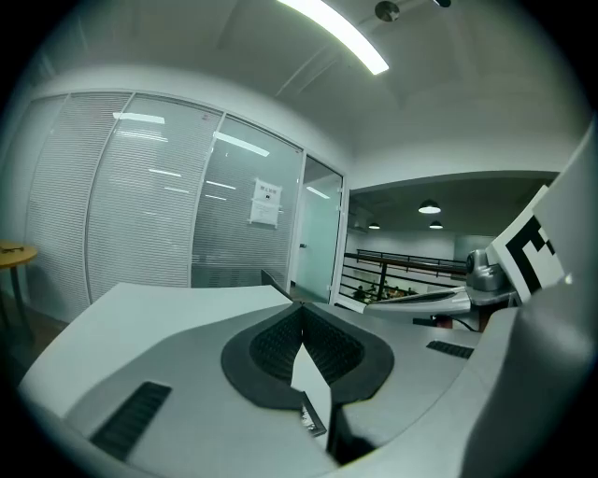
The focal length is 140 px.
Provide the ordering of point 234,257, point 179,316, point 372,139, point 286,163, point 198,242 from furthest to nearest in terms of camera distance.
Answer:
point 372,139 > point 286,163 > point 234,257 > point 198,242 > point 179,316

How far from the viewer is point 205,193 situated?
3.874 ft

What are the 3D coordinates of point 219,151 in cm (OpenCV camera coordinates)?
(-84.1, -87.9, 121.0)

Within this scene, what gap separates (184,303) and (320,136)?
2652 millimetres

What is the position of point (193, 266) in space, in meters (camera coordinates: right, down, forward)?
(-1.026, 0.288, 1.155)

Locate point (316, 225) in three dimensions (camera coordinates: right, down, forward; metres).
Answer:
(0.314, -0.228, 2.833)

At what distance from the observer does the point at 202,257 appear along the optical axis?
1202 mm

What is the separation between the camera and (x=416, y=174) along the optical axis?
65.22 inches

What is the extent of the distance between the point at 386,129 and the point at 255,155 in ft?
7.906

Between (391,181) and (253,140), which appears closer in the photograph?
(253,140)

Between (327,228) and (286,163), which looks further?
(327,228)

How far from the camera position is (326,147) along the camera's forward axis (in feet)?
7.062

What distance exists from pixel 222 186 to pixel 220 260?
0.760 metres

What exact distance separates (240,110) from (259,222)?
4.587ft

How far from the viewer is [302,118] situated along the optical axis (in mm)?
1810

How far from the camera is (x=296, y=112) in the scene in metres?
1.737

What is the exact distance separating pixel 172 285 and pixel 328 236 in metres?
2.412

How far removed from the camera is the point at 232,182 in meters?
1.332

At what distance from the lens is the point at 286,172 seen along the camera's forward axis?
172.3 cm

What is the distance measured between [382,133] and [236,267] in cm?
322.8

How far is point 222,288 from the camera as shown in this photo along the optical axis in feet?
2.614

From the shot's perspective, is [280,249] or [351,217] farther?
[351,217]

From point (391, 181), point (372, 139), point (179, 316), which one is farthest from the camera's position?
point (372, 139)
